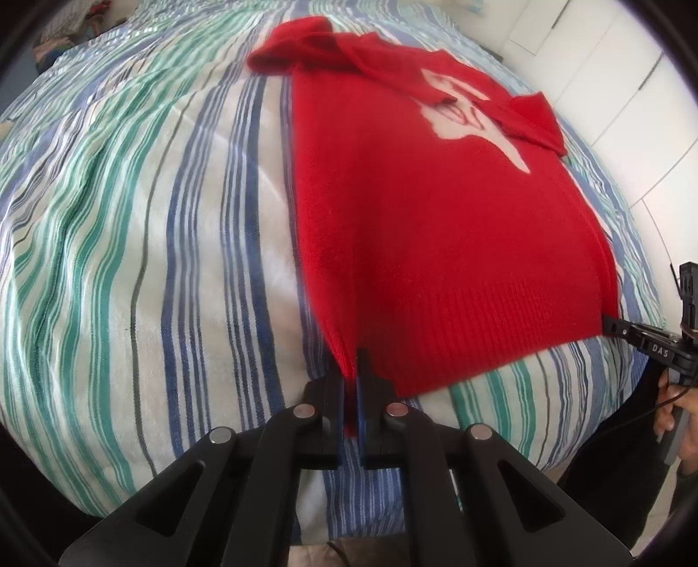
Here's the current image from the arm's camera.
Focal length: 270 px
farther one between point (246, 107) and point (491, 389): Point (246, 107)
farther target (point (494, 107), point (453, 377)): Point (494, 107)
lens-to-point (528, 342) distance: 0.119 m
point (473, 239) z distance from camera: 0.134 m
Euclidean point (528, 342)–point (491, 389): 0.038 m
